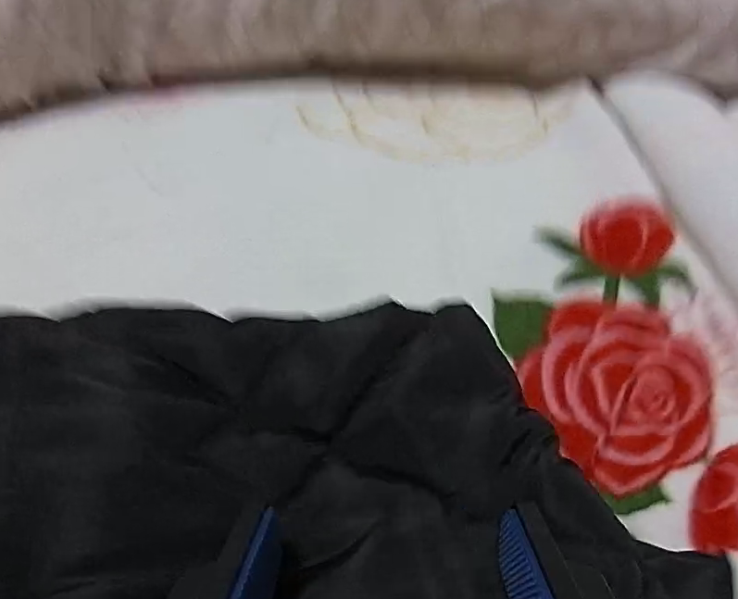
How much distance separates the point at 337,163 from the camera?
324 millimetres

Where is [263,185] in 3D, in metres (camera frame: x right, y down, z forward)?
(-0.060, -0.065, 0.317)

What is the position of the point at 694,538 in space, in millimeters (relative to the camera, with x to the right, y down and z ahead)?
(115, 81, 164)

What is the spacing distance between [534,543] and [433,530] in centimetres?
3.2

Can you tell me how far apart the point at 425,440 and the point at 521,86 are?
30.4 cm

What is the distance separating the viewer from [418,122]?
34.5cm

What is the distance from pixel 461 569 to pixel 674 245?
0.198 meters

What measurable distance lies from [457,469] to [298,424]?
41mm

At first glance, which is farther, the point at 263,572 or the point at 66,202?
the point at 66,202

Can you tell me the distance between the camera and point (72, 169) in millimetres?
354

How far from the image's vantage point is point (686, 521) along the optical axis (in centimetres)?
16.8

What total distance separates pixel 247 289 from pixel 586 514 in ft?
0.619

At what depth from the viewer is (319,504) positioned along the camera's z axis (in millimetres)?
127

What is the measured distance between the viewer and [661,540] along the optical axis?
166 millimetres

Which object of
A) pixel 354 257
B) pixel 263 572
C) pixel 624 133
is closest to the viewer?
pixel 263 572

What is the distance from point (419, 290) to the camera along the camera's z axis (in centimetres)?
25.3

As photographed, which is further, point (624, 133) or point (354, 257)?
point (624, 133)

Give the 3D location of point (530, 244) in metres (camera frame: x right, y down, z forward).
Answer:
(0.075, -0.027, 0.262)

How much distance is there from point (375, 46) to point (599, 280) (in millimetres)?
237

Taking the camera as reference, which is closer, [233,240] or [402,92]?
[233,240]

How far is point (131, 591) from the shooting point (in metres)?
0.107

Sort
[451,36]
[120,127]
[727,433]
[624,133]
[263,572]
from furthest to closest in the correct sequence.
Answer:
1. [120,127]
2. [451,36]
3. [624,133]
4. [727,433]
5. [263,572]

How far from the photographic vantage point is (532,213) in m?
0.276
